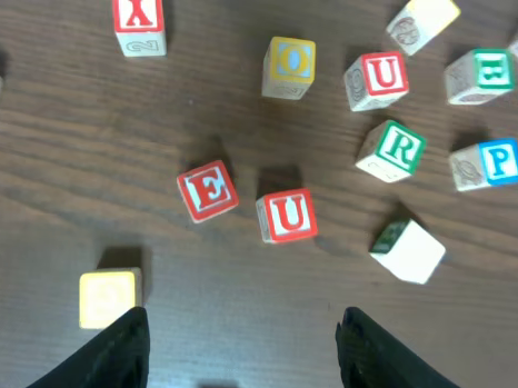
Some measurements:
1. how far ahead of the gripper tips is the yellow-faced cube at (x=111, y=287) along its axis
[millimetres]
93
2. From the wrist camera view, is the yellow-faced cube at (x=111, y=287) on the gripper's left side?
yes
3. The gripper tips — how far from the pale block at (x=408, y=250)? [millimetres]
169
